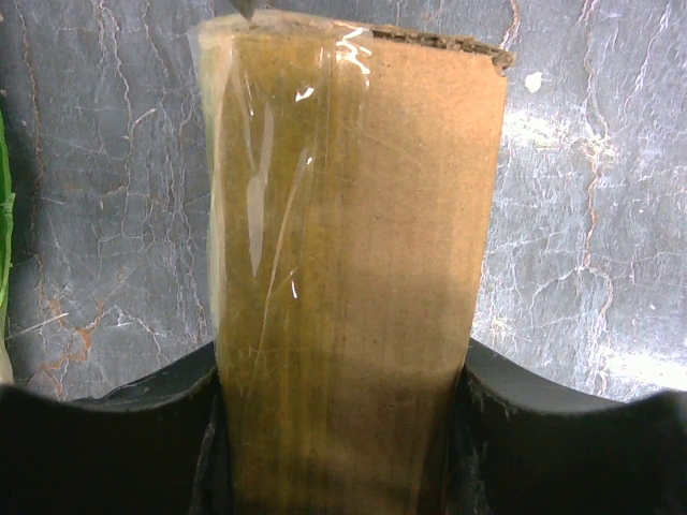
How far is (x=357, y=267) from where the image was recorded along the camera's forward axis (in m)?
0.08

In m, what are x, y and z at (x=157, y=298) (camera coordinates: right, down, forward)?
(-0.083, 0.017, 0.180)

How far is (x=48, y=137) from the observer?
0.16 metres

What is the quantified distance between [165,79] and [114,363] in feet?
0.41

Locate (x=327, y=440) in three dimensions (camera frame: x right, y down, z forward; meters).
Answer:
(-0.005, 0.038, 0.087)

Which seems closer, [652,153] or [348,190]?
[348,190]

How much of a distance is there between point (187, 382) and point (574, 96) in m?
0.17

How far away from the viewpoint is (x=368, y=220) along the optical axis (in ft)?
0.25

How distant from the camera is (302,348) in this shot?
0.268 feet

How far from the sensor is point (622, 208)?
6.72 inches

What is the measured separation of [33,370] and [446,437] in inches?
7.50

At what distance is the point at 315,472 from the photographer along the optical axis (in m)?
0.09

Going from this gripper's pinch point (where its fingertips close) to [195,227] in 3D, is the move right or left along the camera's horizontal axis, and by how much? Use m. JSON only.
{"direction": "left", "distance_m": 0.061}

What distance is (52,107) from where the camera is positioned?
0.16 meters

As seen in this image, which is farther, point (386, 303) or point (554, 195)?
point (554, 195)

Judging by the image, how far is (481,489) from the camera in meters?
0.07

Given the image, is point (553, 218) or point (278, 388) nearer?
point (278, 388)

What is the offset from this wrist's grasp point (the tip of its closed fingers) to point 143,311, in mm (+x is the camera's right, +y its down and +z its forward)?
(-87, 4, 32)

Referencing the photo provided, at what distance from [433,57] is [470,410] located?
6.4 centimetres

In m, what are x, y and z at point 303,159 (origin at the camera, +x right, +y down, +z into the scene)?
(-0.008, -0.017, 0.073)

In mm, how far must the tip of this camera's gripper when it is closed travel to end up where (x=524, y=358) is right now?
92

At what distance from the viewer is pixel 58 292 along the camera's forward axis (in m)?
0.18

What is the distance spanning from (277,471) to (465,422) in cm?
4.1

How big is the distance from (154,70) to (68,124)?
0.04 metres

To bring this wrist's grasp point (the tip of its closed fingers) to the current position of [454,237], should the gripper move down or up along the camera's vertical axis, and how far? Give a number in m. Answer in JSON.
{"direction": "up", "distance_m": 0.023}
